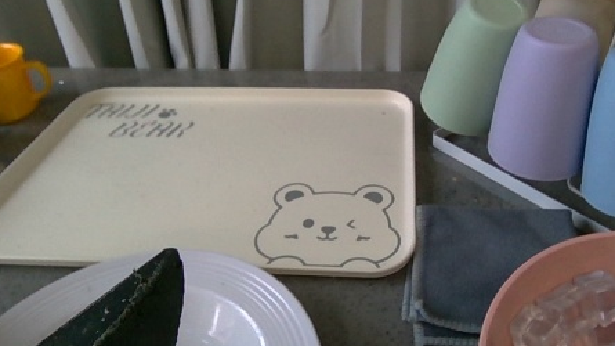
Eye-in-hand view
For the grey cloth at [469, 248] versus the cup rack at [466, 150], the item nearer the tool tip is the grey cloth.
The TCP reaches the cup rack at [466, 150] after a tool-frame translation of 8.4 cm right, 19.6 cm down and 37.1 cm forward.
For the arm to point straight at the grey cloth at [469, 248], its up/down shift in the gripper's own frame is 20.0 cm down.
